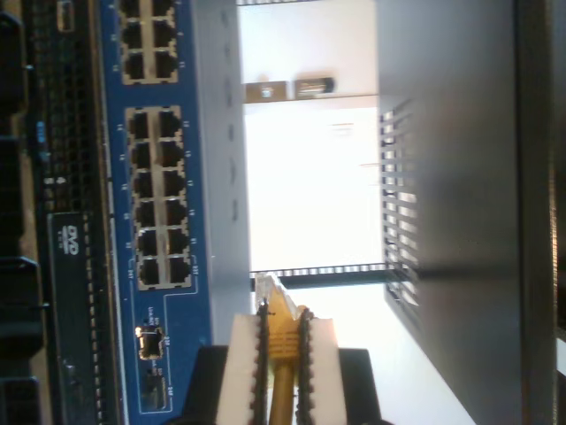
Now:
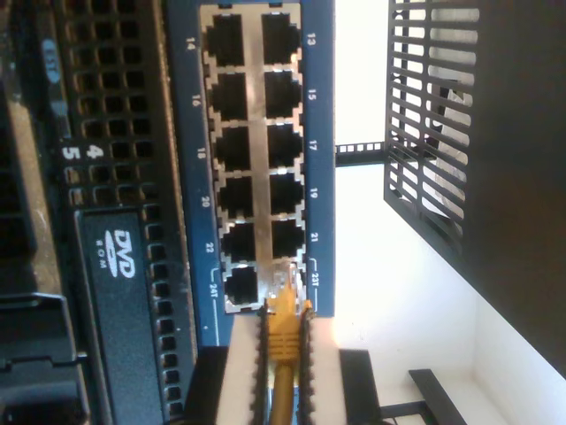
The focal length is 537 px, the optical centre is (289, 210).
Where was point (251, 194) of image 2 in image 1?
[154, 213]
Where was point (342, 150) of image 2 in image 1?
[373, 272]
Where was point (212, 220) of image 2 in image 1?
[130, 228]
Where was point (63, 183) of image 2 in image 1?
[43, 198]
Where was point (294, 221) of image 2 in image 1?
[180, 230]
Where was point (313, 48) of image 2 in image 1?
[186, 129]
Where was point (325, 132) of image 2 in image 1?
[196, 176]
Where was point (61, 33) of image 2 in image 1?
[49, 119]
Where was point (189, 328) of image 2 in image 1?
[108, 291]
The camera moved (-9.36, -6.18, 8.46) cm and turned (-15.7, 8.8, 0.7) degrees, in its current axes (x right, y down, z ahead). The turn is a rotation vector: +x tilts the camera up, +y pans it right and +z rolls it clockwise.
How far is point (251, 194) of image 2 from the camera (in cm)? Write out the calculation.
Same point in image 1: (154, 213)
Lens distortion: small
With the camera's turn undone = (154, 213) rotated by (15.7, -8.8, -0.7) degrees = (54, 60)
Parallax in x = 54 − 251 = -197 px
Pixels from centre = 54 − 289 = -235 px
Depth = (focal length × move right − pixels from centre × move ahead) ÷ parallax = (537 × (-9.36) − (-235) × 8.46) ÷ (-197) = (-5026.32 − (-1988.1)) ÷ (-197) = -3038.22 ÷ (-197) = 15.4 cm
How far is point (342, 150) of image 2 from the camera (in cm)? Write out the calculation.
Same point in image 1: (373, 272)
Lens distortion: small
With the camera's turn undone = (373, 272) rotated by (15.7, -8.8, -0.7) degrees = (289, 123)
Parallax in x = 289 − 342 = -53 px
Pixels from centre = 289 − 289 = 0 px
Depth = (focal length × move right − pixels from centre × move ahead) ÷ parallax = (537 × (-9.36) − 0 × 8.46) ÷ (-53) = (-5026.32 − 0) ÷ (-53) = -5026.32 ÷ (-53) = 94.8 cm
